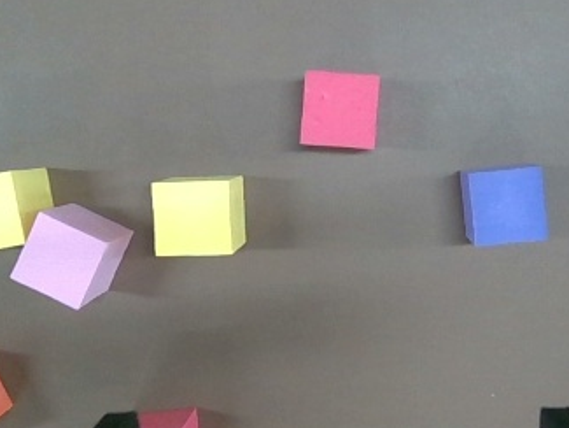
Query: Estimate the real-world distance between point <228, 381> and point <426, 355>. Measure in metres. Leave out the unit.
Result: 0.180
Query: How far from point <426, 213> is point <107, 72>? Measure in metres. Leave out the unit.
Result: 0.306
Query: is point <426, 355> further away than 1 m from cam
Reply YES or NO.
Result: NO
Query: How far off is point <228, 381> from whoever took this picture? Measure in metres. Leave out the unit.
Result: 0.635
